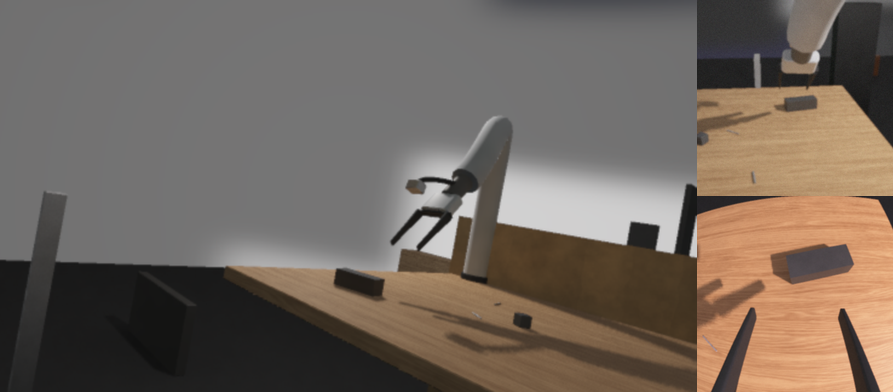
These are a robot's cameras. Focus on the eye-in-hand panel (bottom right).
Question: In camera terms, does the TCP go up or down to point at the driver bit?
Answer: down

Question: What direction, left or right, puts the gripper in line with the driver bit?
Answer: left

Question: The gripper needs to line up with the block @ 819,263; what side-to-side move does that take (centimeters)? Leave out the unit. Positive means right.
Answer: +3.4

Question: How far in the gripper's pointing direction does the driver bit lie beyond the fingertips (centimeters)? Leave out the unit.
Answer: 3.0

Question: What advance is still needed to bring the fingertips level with the block @ 819,263 (centimeters)? Leave out the unit.
Answer: 10.9

